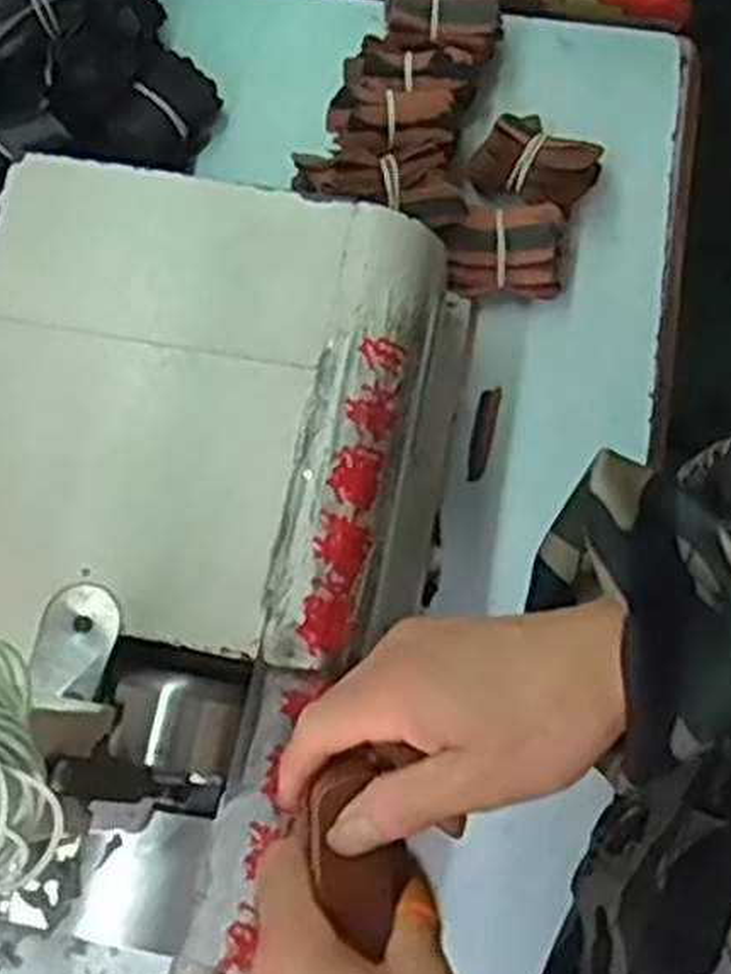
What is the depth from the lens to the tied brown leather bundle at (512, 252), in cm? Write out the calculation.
Edge pixels: (444, 247), (567, 247)
Actual span parallel to the image plane: about 7.5 cm
Span in the image = 567 - 444 = 123 px
Focal length: about 1100 px
Depth = focal length * actual span / span in the image = 1100 * 7.5 / 123 = 67.1 cm
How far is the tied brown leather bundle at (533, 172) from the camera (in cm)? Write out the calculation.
Edge pixels: (475, 149), (599, 178)
Actual span parallel to the image plane: about 7.9 cm
Span in the image = sqrt((599 - 475)^2 + (178 - 149)^2) = 127 px
Depth = focal length * actual span / span in the image = 1100 * 7.9 / 127 = 68.4 cm
